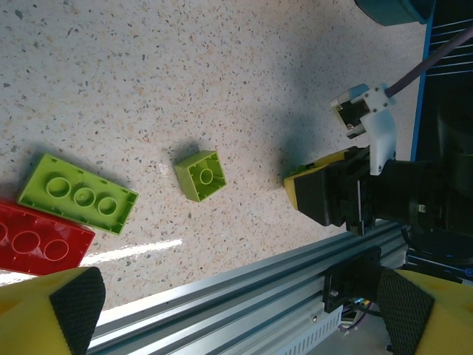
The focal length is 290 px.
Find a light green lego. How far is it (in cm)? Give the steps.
Location: (201, 175)
Edge pixels: (181, 185), (221, 167)
Apparent span = √((221 − 181)² + (185 − 167)²) = 44 px
Physical span ≈ 3.6 cm
Depth = focal length × physical span / apparent span = 290 × 3.6 / 44 = 23.7 cm
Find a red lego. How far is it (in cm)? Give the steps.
Location: (41, 243)
Edge pixels: (29, 273), (48, 214)
Apparent span = √((48 − 29)² + (273 − 214)²) = 62 px
Physical span ≈ 3.3 cm
Depth = focal length × physical span / apparent span = 290 × 3.3 / 62 = 15.4 cm
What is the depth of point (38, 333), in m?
0.065
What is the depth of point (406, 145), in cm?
62.6
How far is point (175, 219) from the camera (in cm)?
24.3
